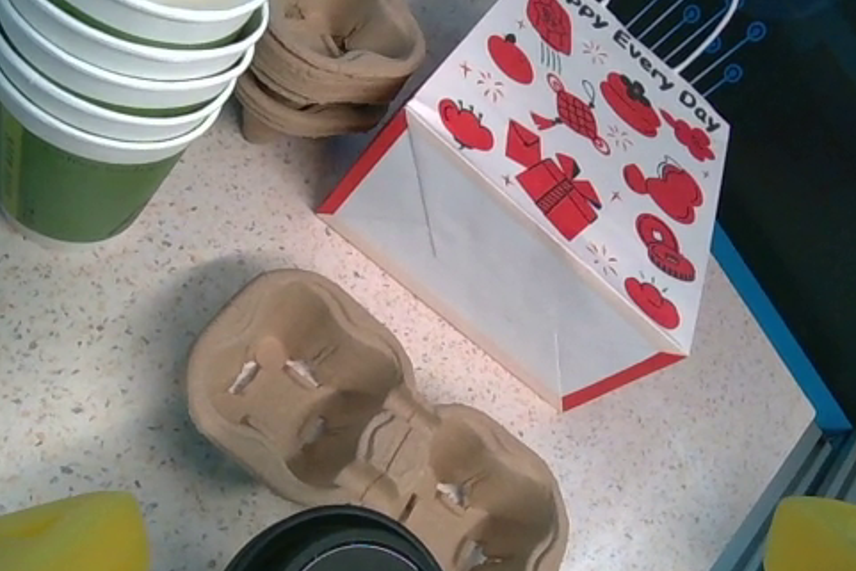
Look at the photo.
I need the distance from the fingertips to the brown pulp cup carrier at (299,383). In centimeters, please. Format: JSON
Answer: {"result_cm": 28.6}
